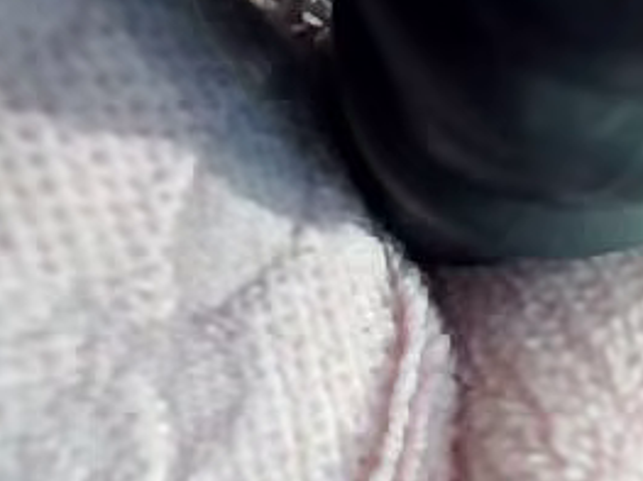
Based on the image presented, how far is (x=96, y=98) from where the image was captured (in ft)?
0.217

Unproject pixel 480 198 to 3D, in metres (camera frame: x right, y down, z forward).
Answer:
(0.015, -0.004, 0.069)

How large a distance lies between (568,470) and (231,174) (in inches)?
1.62

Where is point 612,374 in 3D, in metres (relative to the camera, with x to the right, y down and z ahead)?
(0.027, 0.013, 0.068)

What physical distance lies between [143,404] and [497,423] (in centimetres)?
3.2

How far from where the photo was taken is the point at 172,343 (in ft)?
0.221

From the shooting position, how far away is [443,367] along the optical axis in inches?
2.74

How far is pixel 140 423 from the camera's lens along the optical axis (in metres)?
0.065

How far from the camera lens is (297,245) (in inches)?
2.77

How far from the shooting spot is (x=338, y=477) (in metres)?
0.069

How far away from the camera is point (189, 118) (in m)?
0.070

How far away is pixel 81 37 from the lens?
6.6 centimetres

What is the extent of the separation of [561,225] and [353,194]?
20 millimetres

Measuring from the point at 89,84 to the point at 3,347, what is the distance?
0.076 ft
